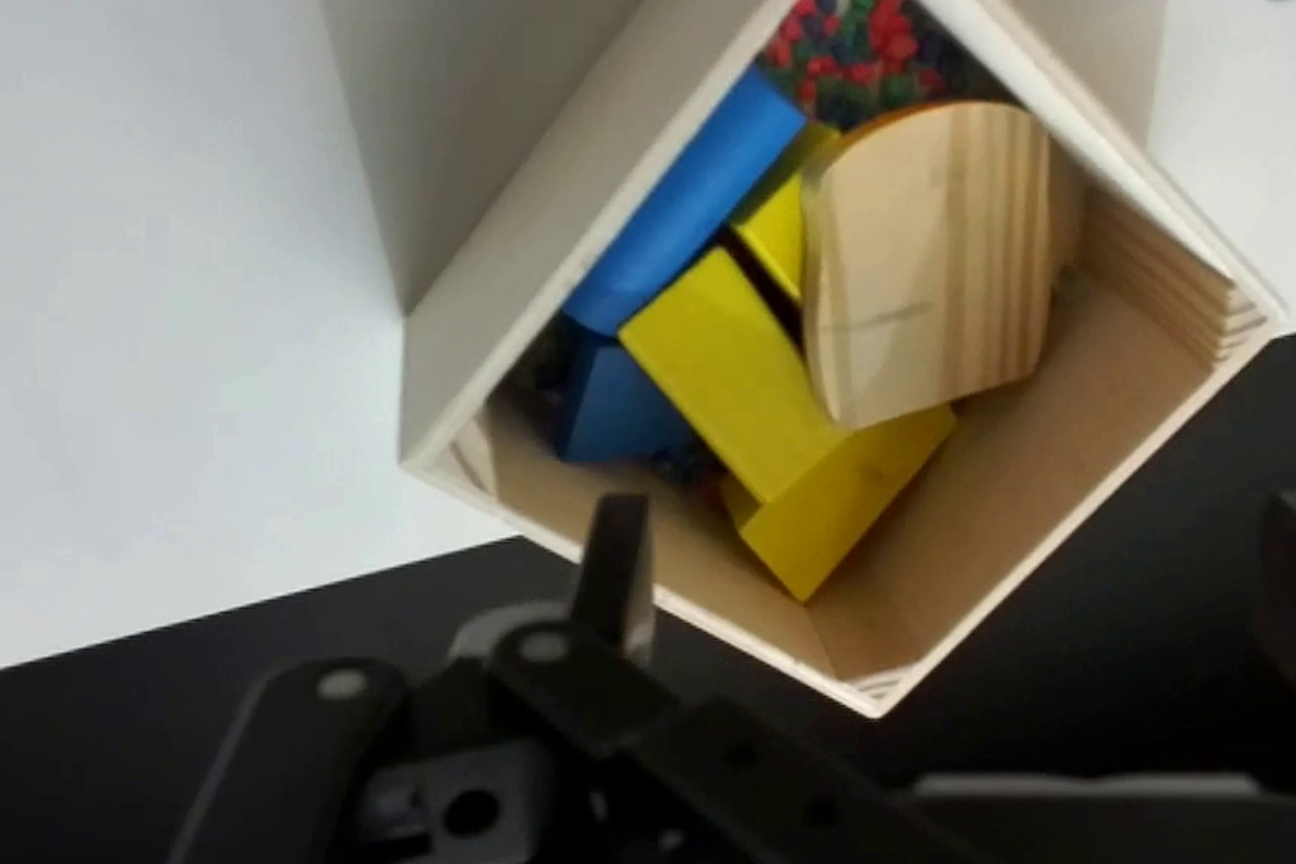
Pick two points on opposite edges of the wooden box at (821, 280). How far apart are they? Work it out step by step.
Physical size ≈ 14.3 cm
Endpoints: (576, 95), (1107, 496)
Size in pixels = √((1107 - 576)² + (496 - 95)²) = 665 px
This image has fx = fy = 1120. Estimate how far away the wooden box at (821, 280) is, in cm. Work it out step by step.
Distance = focal length · physical size / size in pixels = 1120 · 14.3 / 665 = 24.1 cm
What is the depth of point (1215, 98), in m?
0.276
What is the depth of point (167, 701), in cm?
36.4
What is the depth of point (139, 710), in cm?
36.5
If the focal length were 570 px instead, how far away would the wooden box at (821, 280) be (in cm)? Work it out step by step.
Distance = focal length · physical size / size in pixels = 570 · 14.3 / 665 = 12.3 cm
